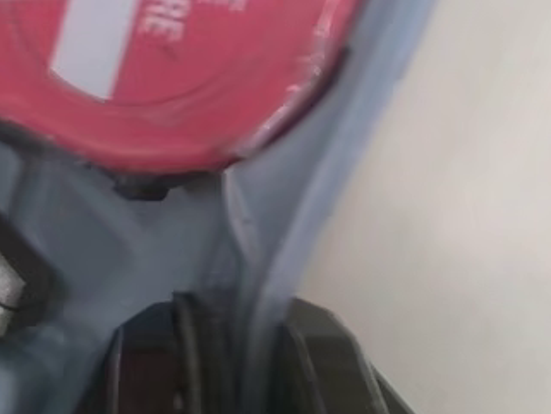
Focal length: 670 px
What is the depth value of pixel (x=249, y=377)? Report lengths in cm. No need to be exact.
9 cm or so.
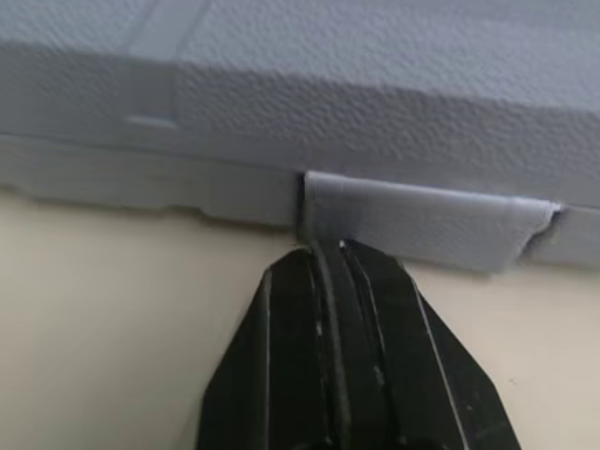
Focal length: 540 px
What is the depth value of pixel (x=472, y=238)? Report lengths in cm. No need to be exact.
9 cm or so.
